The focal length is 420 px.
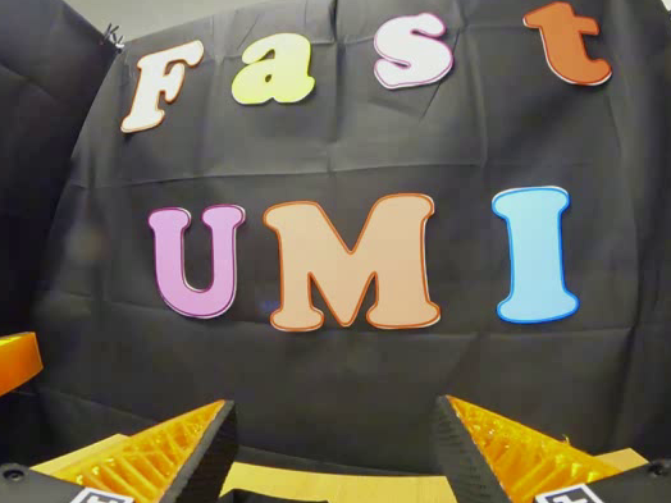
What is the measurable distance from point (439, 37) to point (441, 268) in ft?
2.213

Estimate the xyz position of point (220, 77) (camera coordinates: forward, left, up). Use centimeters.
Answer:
(109.7, 32.9, 57.2)

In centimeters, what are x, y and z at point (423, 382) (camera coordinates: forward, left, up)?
(80.6, -17.9, -29.9)

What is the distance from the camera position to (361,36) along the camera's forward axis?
3.290 feet

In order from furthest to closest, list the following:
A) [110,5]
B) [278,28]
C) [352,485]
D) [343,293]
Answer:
[110,5], [278,28], [343,293], [352,485]

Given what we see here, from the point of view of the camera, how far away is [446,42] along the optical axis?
93.5 cm

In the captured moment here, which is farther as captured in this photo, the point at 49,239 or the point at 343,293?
the point at 49,239

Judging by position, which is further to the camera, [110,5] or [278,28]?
[110,5]

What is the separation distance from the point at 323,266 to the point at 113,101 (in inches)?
38.47

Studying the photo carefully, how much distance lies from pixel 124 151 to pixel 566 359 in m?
1.306

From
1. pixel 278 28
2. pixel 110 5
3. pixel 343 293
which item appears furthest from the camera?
pixel 110 5

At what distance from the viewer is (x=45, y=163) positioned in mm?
1029

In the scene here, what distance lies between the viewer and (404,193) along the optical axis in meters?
0.887

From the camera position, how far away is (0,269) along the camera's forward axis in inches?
35.12

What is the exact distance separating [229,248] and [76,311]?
1.869ft

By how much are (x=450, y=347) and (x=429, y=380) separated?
0.287 ft

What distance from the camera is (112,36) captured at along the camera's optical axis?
48.94 inches

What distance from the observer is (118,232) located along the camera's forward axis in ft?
3.541

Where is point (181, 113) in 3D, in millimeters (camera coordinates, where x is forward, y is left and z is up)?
(1102, 443, 453)

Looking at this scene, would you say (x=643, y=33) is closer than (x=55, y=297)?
Yes

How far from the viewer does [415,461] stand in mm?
777

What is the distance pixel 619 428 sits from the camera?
661 mm

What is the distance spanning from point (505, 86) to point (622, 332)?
675mm
